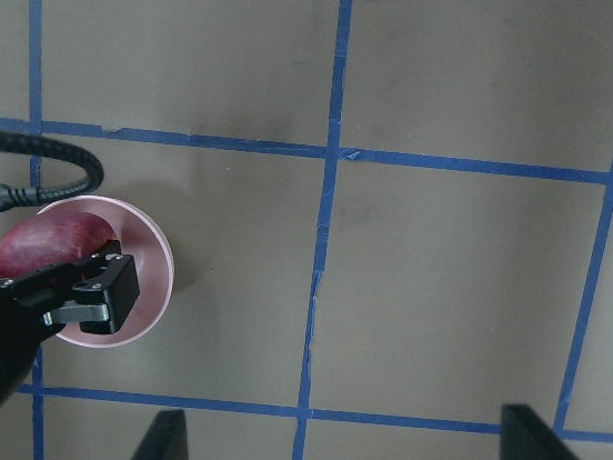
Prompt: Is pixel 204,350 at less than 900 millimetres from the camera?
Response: yes

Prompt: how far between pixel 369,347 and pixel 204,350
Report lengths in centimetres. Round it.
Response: 15 centimetres

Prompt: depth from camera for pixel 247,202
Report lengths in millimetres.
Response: 432 millimetres

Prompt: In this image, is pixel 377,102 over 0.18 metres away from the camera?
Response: yes

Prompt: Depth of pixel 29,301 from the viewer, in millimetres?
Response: 274 millimetres

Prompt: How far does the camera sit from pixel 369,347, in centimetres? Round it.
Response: 46 centimetres

